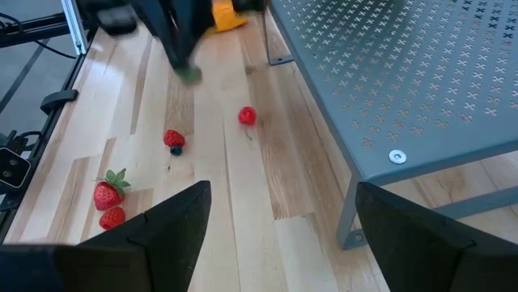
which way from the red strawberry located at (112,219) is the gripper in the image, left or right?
right

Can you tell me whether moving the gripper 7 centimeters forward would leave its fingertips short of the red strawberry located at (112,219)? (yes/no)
yes

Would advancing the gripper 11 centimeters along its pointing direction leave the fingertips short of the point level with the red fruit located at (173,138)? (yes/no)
yes

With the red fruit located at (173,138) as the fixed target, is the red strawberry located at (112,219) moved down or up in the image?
up

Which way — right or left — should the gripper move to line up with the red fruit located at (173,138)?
left

